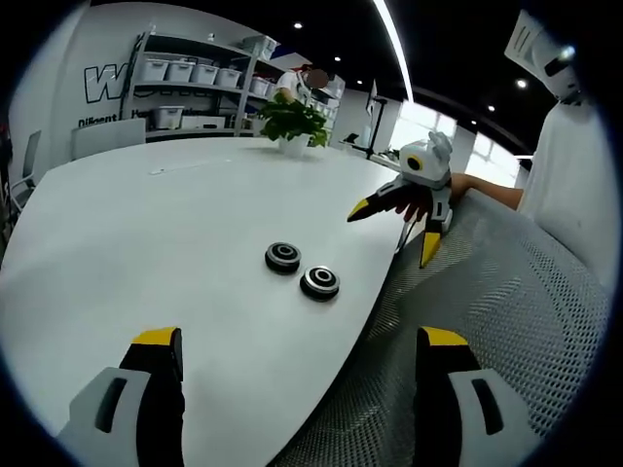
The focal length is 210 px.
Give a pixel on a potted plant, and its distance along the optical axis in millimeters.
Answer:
(292, 122), 837 millimeters

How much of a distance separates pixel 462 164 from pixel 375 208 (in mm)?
5413

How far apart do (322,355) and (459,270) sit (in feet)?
0.571

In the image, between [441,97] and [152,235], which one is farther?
[441,97]

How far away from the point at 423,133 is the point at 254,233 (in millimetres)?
5568

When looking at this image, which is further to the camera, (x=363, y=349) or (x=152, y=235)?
(x=152, y=235)

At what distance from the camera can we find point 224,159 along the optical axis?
2.247 feet

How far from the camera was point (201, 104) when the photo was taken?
214.7 cm

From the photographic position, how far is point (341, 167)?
1.020 meters

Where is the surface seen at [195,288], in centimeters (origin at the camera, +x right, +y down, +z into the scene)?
(-11.9, 5.4, 19.0)

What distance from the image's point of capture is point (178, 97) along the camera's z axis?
181.2 cm

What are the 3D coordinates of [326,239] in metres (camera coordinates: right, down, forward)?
(0.031, 0.004, 0.342)

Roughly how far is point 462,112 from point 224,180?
18.675ft

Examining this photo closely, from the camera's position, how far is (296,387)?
0.131m

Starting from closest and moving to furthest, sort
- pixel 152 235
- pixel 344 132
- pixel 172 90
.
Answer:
pixel 152 235, pixel 172 90, pixel 344 132

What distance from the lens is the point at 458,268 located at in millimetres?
190

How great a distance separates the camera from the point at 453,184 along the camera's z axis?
11.12 inches

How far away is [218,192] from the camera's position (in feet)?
1.353
